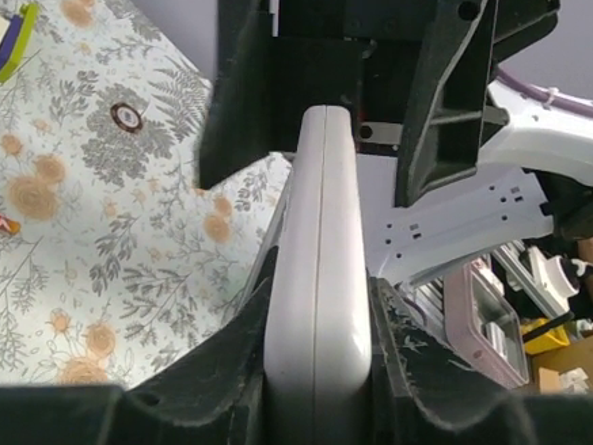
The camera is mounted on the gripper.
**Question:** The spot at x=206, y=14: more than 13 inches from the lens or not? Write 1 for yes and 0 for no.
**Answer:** 1

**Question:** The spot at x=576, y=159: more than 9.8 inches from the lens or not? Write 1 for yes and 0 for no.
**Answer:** 1

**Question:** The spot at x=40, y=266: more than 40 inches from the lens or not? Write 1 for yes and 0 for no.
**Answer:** 0

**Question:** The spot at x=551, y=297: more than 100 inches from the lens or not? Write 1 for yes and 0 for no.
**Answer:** 0

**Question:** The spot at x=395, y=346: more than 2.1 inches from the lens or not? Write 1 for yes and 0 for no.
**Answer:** 1

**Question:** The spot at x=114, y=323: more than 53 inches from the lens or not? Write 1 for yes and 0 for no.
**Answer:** 0

